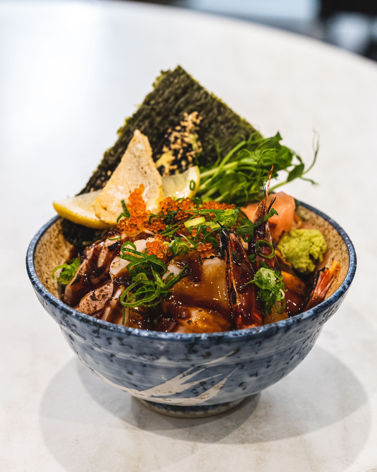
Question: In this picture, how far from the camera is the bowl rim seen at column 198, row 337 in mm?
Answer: About 288mm

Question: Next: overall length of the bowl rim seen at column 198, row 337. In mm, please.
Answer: About 130mm

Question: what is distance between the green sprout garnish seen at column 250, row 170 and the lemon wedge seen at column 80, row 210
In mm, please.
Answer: About 101mm

